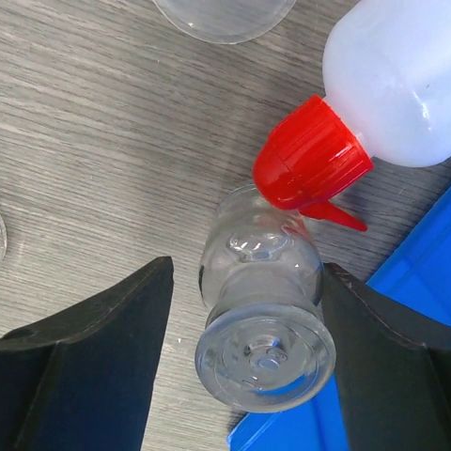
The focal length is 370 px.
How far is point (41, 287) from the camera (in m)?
0.193
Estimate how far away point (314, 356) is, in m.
0.098
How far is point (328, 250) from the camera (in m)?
0.186
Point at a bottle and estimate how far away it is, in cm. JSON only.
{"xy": [422, 75], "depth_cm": 10.4}
